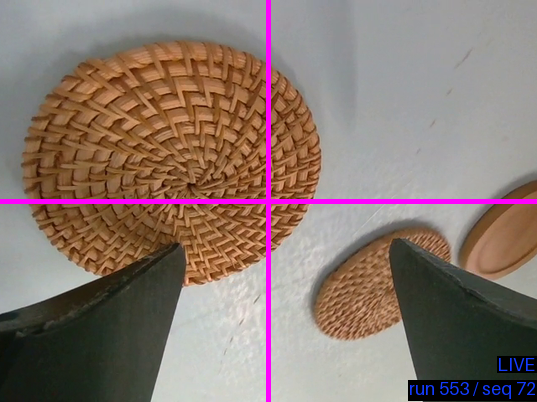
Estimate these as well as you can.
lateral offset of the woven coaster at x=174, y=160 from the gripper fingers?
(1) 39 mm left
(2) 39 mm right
(1)
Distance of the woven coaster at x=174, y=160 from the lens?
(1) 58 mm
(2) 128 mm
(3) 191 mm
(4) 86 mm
(2)
